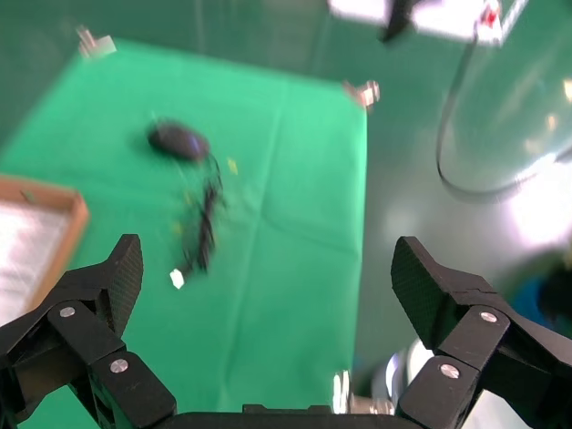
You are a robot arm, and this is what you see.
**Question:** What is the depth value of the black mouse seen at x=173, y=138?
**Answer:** roughly 63.3 centimetres

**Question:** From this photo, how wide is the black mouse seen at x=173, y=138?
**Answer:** roughly 5.2 centimetres

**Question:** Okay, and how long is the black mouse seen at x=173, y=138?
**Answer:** roughly 9.9 centimetres

